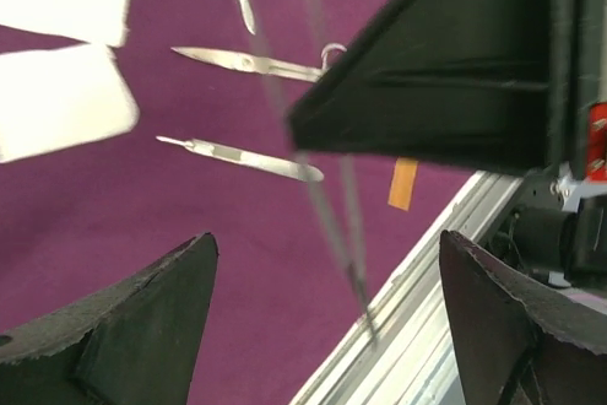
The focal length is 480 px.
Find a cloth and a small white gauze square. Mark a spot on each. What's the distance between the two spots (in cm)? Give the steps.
Cloth: pixel (54, 226), depth ≈ 23.9 cm
Small white gauze square: pixel (43, 101), depth ≈ 23.6 cm
Difference in the image plane ≈ 6.3 cm
Depth difference = 23.9 − 23.6 = 0.3 cm
Total distance = √(difference in the image plane² + depth difference²) = √(6.3² + 0.3²) = 6.3 cm
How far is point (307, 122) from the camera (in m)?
0.15
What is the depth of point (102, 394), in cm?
7.8
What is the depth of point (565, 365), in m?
0.07
